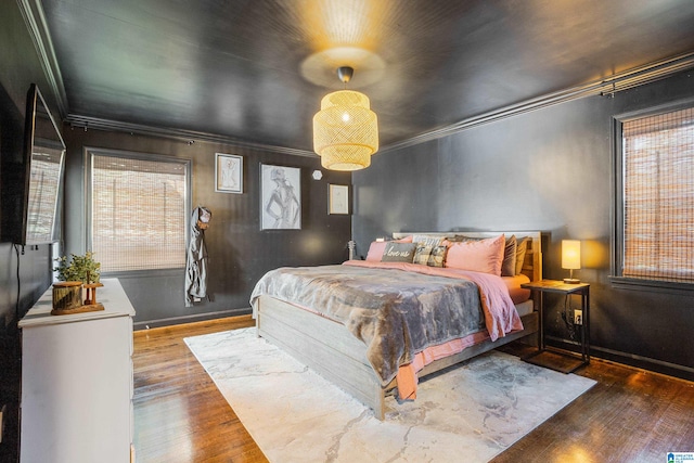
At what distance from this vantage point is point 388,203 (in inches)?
223

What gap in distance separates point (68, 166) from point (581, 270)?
571 cm

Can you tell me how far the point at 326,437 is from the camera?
6.73 ft

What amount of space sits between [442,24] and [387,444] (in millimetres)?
2651

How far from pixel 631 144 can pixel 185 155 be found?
5.05m

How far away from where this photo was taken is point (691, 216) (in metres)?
2.76

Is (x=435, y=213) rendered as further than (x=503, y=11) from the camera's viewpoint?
Yes

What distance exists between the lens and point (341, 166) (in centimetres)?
315

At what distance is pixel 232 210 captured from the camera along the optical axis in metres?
5.07

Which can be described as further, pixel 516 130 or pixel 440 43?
pixel 516 130

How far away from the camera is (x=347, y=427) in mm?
2146

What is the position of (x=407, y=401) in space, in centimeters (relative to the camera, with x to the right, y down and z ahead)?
(43, 123, 247)

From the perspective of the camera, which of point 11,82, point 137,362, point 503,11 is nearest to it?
point 11,82

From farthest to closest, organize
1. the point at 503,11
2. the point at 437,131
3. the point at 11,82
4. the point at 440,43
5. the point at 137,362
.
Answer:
the point at 437,131, the point at 137,362, the point at 440,43, the point at 503,11, the point at 11,82

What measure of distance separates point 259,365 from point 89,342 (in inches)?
67.6

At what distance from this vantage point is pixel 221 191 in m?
4.96

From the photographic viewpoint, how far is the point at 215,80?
3.11 meters

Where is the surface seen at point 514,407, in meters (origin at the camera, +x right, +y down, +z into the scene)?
(1.17, 1.23, 2.39)

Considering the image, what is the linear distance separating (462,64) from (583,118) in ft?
4.96

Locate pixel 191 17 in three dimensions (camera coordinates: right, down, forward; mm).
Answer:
(-994, -1365, 2186)

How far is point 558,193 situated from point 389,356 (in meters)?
2.64

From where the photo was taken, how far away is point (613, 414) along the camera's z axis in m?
2.28

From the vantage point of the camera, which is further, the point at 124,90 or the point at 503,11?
the point at 124,90
